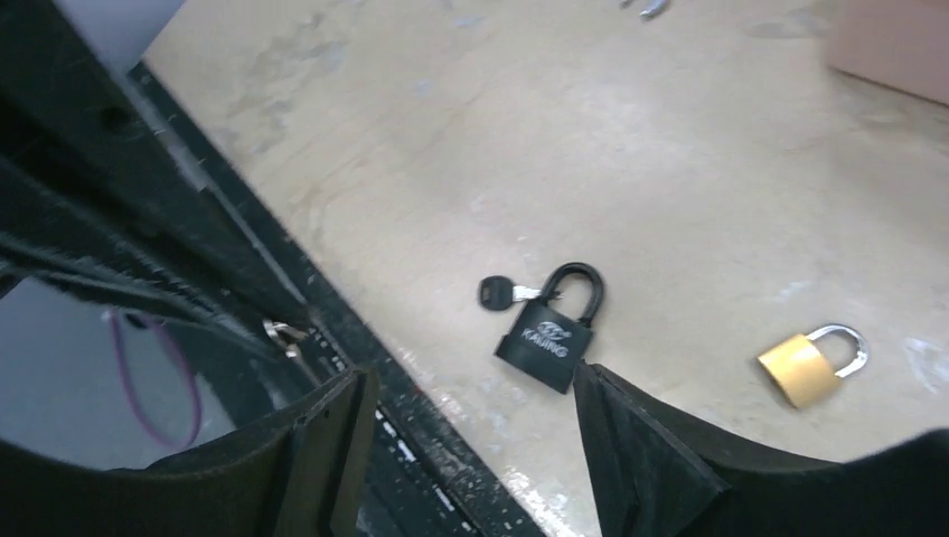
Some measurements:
Which way, rightward or leftward in the camera's view, must the black padlock seen at x=545, y=344 be slid to knock into the brass padlock seen at x=796, y=364? rightward
If one arm comes in from the left edge of the photo and another from the right, which arm is farther from the brass padlock seen at x=796, y=364, left or right? left
